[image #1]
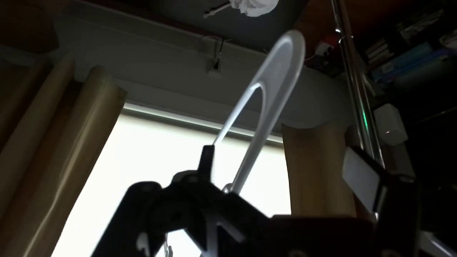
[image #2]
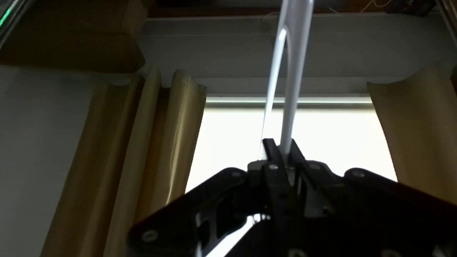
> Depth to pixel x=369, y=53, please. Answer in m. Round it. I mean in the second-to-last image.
1.7 m.
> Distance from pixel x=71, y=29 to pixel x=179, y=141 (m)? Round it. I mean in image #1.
0.9 m.
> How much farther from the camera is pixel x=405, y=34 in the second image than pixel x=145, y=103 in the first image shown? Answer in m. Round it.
0.2 m.
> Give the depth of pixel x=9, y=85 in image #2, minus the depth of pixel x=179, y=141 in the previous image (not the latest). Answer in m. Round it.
0.3 m.
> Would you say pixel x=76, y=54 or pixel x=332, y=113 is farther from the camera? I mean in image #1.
Pixel x=332, y=113.
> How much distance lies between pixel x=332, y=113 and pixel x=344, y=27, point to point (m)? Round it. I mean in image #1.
1.2 m.
